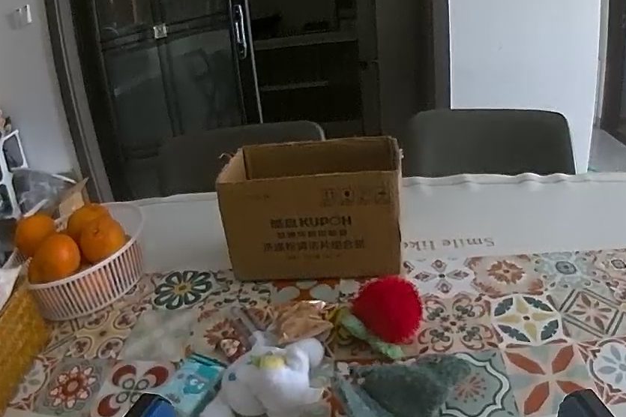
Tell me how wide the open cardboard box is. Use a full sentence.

The estimated width of the open cardboard box is 229 millimetres.

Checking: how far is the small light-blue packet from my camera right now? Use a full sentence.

The distance from the camera to the small light-blue packet is 436 millimetres.

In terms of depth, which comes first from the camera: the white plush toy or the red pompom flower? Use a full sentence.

Of the white plush toy and the red pompom flower, the lower depth value goes to the white plush toy.

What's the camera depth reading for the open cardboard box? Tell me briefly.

The depth of the open cardboard box is 562 millimetres.

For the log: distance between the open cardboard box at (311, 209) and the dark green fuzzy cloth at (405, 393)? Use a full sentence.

Taking depth into account, the open cardboard box and the dark green fuzzy cloth are 260 millimetres apart.

